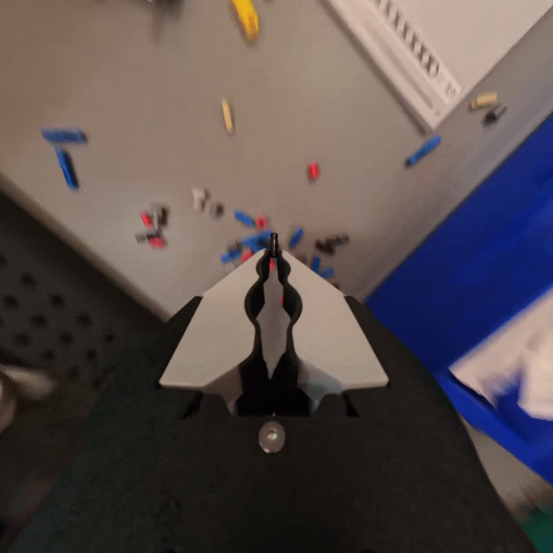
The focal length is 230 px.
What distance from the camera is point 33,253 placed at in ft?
0.512

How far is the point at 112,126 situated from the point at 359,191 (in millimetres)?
175

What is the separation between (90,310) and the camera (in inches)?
6.67

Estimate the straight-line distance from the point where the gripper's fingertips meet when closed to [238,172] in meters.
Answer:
0.066

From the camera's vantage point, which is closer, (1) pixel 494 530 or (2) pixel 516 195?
(1) pixel 494 530

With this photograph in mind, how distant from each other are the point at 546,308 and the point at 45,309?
0.353 m

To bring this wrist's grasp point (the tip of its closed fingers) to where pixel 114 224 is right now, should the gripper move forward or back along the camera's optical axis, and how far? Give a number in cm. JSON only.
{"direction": "forward", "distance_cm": 2.0}

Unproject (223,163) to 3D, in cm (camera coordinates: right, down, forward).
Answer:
(-3.8, -8.0, 16.3)

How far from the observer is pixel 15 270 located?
15.7 cm

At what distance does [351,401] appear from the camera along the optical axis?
0.197ft

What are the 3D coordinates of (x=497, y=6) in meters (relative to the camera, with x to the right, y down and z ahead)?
(0.134, -0.164, 0.141)

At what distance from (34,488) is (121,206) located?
1.205 ft

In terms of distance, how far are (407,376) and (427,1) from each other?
0.213 meters

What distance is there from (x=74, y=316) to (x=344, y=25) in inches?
10.44

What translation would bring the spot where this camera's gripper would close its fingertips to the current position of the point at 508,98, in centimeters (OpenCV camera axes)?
(15.9, -10.6, 0.6)

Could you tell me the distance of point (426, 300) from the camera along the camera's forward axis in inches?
5.41

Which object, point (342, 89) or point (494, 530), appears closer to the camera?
point (494, 530)

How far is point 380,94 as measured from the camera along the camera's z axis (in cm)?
15.4

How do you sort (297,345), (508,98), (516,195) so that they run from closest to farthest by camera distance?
1. (297,345)
2. (516,195)
3. (508,98)

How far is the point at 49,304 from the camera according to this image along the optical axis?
0.545 feet

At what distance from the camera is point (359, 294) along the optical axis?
0.199 m

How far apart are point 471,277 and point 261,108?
0.531ft

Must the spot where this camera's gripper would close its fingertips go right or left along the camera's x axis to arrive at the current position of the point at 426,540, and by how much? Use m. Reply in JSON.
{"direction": "right", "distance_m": 0.025}

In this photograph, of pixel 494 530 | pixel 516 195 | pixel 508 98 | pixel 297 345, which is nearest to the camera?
pixel 494 530

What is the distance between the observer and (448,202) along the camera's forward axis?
17.8cm

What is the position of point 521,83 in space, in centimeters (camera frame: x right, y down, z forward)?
(16.4, -12.9, 15.6)
